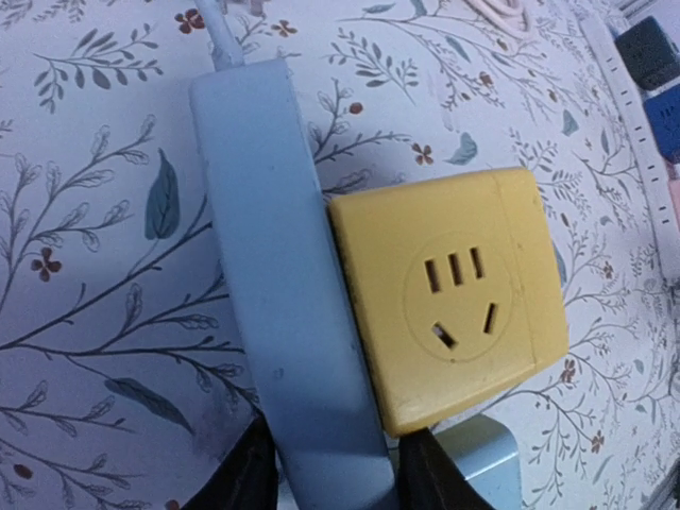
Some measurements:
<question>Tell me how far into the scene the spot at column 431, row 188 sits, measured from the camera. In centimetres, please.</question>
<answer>The z-distance from the camera to the spot at column 431, row 188 is 8.3 centimetres.</answer>
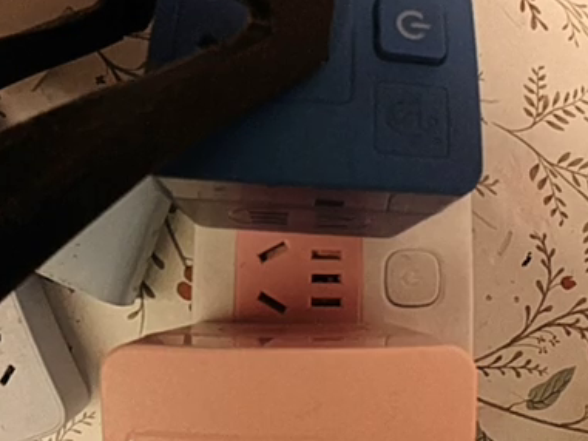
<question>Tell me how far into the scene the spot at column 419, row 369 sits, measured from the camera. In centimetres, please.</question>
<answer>The z-distance from the camera to the spot at column 419, row 369 is 7.7 centimetres.</answer>
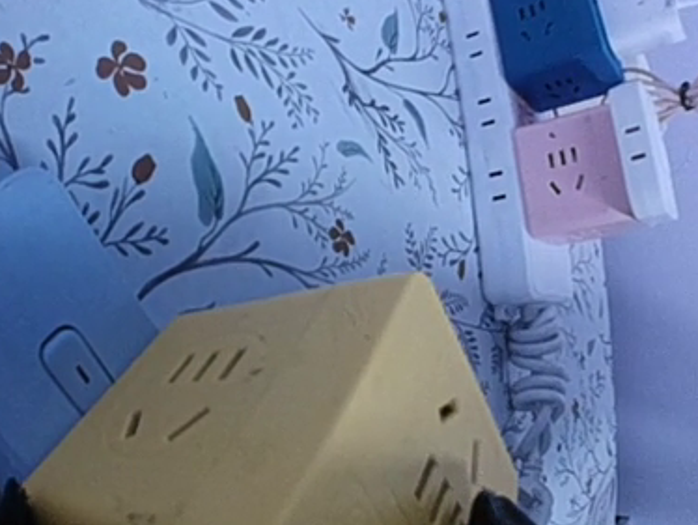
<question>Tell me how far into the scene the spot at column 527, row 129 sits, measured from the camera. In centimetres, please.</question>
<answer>The z-distance from the camera to the spot at column 527, row 129 is 32.2 centimetres.</answer>
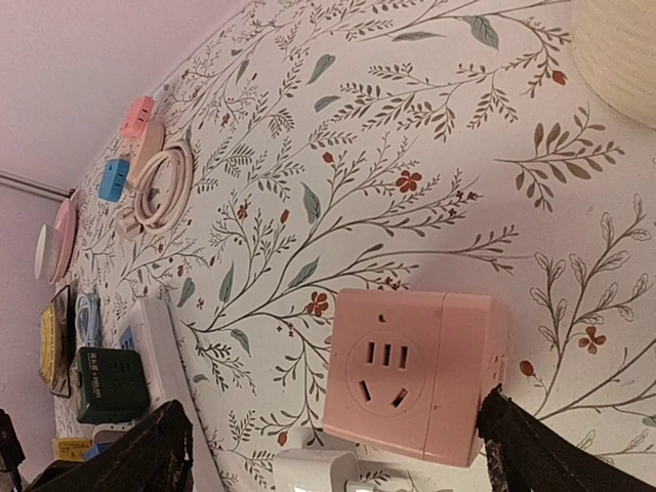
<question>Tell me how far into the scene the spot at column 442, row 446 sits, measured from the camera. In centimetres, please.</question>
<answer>The z-distance from the camera to the spot at column 442, row 446 is 9.5 centimetres.</answer>
